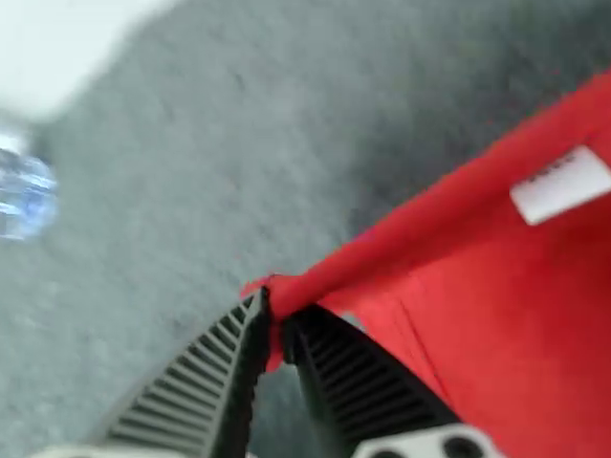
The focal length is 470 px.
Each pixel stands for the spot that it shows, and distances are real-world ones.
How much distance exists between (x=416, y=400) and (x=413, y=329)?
0.407 ft

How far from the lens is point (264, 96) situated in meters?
0.270

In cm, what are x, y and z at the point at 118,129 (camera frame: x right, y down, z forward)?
(-12.3, -6.6, 31.3)

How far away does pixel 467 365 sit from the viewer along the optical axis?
201 mm

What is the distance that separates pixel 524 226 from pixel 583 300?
0.119ft

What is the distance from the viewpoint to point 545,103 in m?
0.209

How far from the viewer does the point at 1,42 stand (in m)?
0.278

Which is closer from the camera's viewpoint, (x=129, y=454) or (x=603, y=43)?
(x=129, y=454)

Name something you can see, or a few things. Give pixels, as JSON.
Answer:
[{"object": "little white label", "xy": [565, 183]}]

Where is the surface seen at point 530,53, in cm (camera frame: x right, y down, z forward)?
(10.2, -7.9, 21.4)

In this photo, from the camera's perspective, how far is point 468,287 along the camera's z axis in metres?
0.201

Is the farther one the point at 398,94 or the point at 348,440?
the point at 398,94

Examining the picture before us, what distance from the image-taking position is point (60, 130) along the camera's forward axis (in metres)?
0.338

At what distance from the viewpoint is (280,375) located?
249mm

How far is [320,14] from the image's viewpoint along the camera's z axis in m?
0.261

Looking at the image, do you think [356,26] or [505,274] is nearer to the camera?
[505,274]

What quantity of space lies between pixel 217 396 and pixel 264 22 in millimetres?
240

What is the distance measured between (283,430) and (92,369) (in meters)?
0.138
